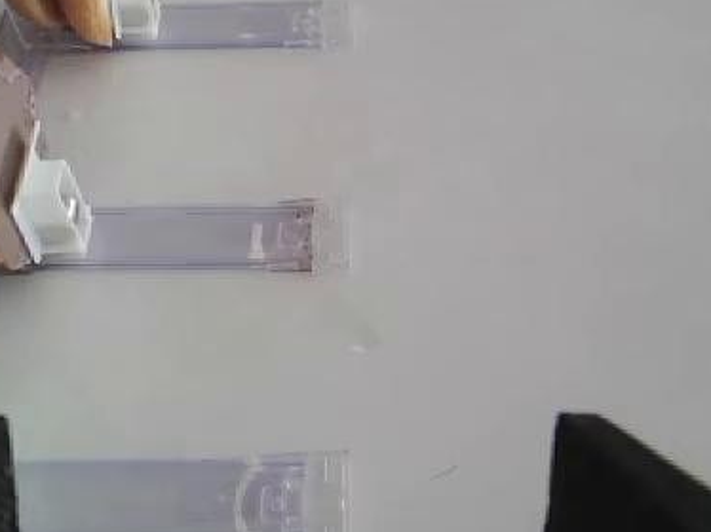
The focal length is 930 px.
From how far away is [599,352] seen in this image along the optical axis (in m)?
0.345

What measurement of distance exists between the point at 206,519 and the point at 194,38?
0.251 metres

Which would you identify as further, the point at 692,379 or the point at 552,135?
the point at 552,135

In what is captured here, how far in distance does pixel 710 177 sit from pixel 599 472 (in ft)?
1.067

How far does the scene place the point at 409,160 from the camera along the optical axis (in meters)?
0.403

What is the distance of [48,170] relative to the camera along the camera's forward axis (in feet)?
1.111

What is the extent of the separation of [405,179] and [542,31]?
0.404ft

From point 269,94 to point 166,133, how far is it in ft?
0.171

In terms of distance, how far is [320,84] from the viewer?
433 mm

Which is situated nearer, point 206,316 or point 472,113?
point 206,316

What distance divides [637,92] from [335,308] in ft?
0.608

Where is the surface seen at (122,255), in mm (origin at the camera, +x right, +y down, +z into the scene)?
(-93, -4, 365)

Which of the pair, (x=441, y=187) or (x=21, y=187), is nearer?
(x=21, y=187)

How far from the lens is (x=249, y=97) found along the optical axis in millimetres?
428

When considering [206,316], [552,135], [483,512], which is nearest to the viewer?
[483,512]

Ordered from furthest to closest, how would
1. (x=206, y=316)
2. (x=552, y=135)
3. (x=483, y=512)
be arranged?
(x=552, y=135)
(x=206, y=316)
(x=483, y=512)

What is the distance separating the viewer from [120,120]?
41.6 centimetres

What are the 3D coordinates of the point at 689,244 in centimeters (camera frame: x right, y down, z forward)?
(13.1, -0.8, 37.9)

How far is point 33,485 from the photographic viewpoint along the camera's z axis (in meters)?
0.301

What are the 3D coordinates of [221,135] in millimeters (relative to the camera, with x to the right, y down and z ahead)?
(-60, -58, 411)

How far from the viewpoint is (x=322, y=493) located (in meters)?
0.303

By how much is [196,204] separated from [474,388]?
139 mm

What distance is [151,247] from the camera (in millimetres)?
369
